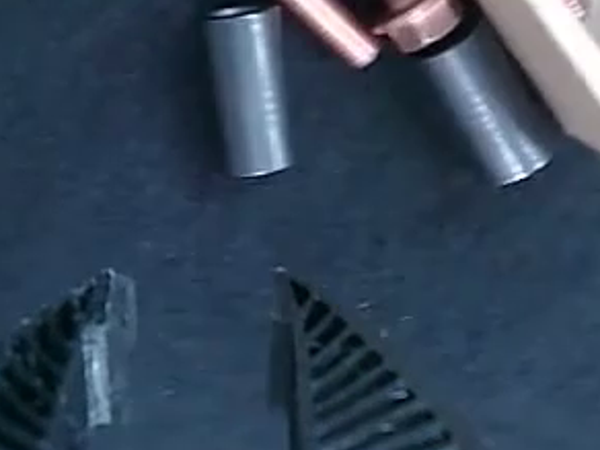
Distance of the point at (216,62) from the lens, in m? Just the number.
0.196

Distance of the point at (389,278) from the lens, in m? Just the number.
0.232

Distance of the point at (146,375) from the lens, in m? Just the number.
0.227

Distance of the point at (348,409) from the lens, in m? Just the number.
0.106

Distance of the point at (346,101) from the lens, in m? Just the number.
0.216

